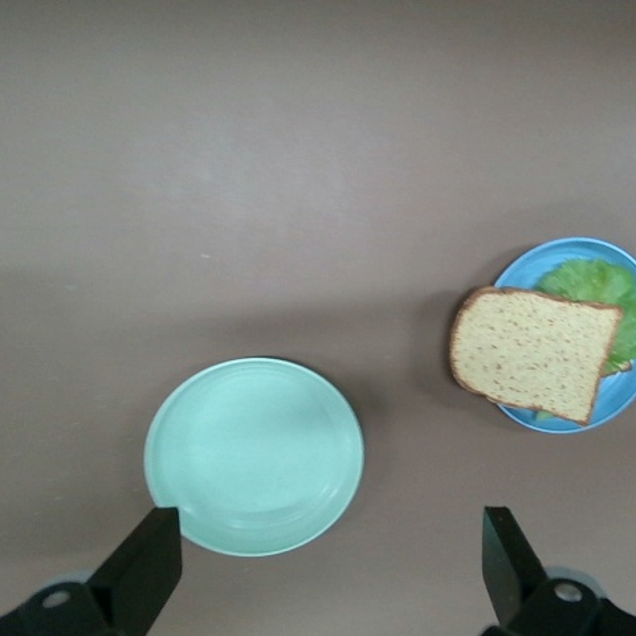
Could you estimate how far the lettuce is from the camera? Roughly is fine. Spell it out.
Fifty centimetres
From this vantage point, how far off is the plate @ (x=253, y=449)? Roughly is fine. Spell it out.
Fifty centimetres
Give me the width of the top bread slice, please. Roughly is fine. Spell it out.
Fourteen centimetres
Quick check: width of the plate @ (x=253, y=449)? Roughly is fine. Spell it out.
Twenty centimetres
